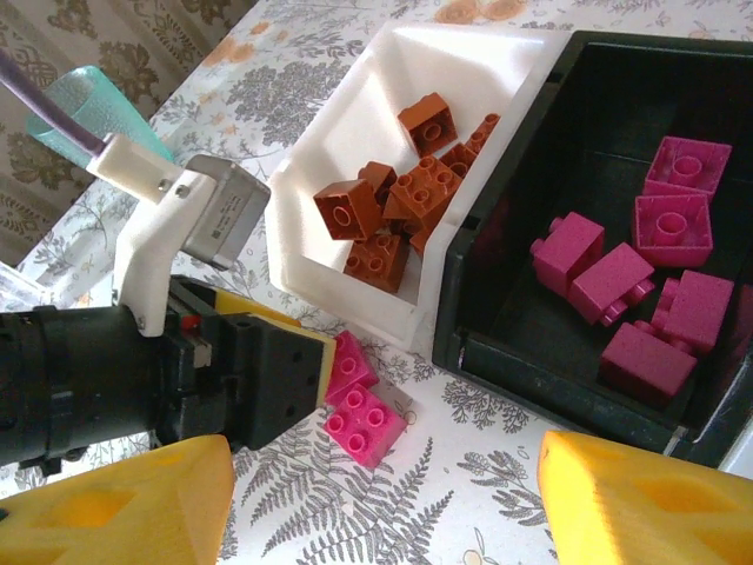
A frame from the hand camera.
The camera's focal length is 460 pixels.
- Would the test x < width / 2 evaluate to true for the black container @ x=618, y=93?
- no
- If both were identical tools, which would look smaller to this wrist camera, the magenta-pink lego @ x=365, y=426 or the teal cup @ x=85, y=93?
- the teal cup
- From the wrist camera's view, if the gripper slides left, is it moving toward or away from the teal cup @ x=85, y=93?
- toward
- Suppose the image is rotated so its left edge becomes the top edge. Would the magenta-pink lego @ x=365, y=426 be below or above the teal cup @ x=85, y=93?
- below
